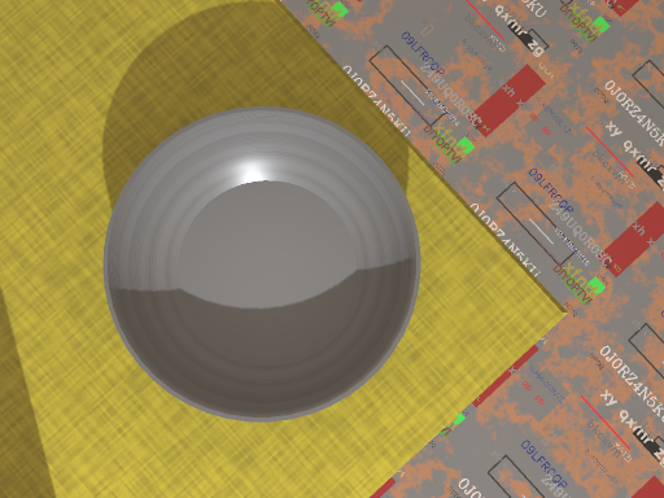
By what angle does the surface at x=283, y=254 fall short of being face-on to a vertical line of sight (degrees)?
0 degrees
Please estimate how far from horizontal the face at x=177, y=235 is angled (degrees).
34 degrees
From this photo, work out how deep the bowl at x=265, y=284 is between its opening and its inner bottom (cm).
3 cm
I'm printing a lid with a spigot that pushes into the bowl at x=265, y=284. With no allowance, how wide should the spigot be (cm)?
10 cm
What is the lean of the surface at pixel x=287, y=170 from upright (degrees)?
55 degrees
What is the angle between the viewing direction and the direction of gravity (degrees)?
7 degrees
